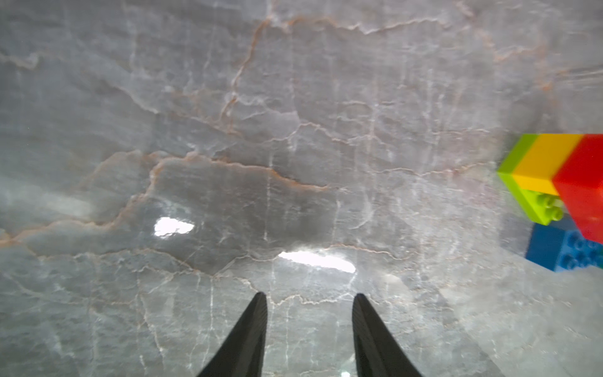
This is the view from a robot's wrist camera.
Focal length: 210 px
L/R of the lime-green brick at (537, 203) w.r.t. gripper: Right.
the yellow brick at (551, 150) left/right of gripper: Right.
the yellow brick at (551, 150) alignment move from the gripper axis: 151 millimetres right, 49 millimetres up.
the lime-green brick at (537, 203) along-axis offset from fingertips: 66 millimetres.
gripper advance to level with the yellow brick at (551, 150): 63 millimetres.
